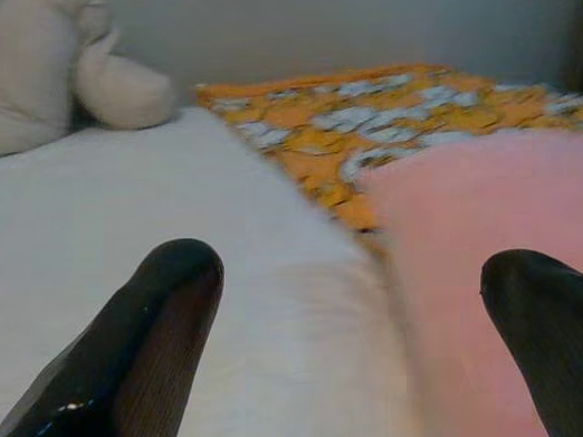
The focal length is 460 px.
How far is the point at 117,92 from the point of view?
96.5 centimetres

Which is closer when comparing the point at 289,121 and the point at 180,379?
the point at 180,379

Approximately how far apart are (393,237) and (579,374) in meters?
0.30

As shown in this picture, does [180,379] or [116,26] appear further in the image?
[116,26]

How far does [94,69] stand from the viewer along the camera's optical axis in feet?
3.17

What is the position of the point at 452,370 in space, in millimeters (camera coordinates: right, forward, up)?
(86, 235, -81)

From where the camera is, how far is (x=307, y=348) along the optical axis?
384mm

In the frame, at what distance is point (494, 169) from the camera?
0.34 meters

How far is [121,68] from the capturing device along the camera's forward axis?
3.194 feet

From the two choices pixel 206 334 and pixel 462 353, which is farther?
pixel 462 353

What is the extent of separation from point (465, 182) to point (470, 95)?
0.83 meters

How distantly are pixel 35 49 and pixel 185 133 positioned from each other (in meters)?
0.35

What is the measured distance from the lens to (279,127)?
2.960 feet

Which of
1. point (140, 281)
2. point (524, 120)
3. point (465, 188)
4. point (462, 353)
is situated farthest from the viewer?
point (524, 120)

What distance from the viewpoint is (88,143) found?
2.874 ft

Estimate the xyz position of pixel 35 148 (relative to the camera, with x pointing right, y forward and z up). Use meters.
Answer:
(-0.480, 0.888, 0.131)

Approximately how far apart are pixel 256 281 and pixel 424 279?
8.33 inches

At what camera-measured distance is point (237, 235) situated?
0.55m

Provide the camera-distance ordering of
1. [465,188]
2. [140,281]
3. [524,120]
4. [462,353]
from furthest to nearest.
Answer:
[524,120] → [465,188] → [462,353] → [140,281]

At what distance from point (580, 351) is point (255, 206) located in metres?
0.55

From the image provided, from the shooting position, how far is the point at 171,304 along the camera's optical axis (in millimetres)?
76

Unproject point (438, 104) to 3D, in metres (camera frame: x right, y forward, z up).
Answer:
(0.331, 1.012, 0.256)

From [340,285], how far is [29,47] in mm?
828
